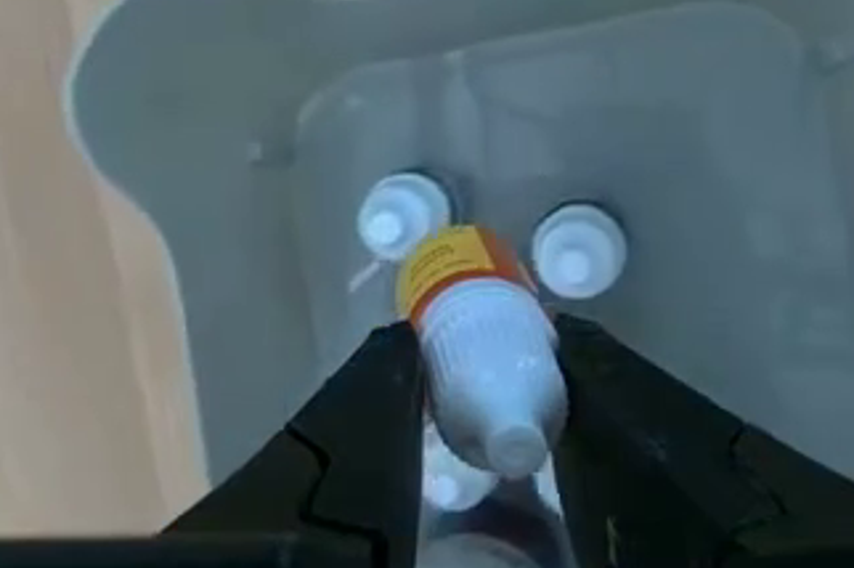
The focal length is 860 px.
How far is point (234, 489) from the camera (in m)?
0.065
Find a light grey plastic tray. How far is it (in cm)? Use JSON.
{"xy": [757, 75], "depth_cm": 18.1}
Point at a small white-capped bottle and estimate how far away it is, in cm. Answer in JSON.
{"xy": [470, 306], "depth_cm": 9.5}
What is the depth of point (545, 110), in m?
0.194
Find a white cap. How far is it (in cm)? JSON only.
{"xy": [582, 237], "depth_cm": 18.0}
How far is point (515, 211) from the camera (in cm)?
19.6
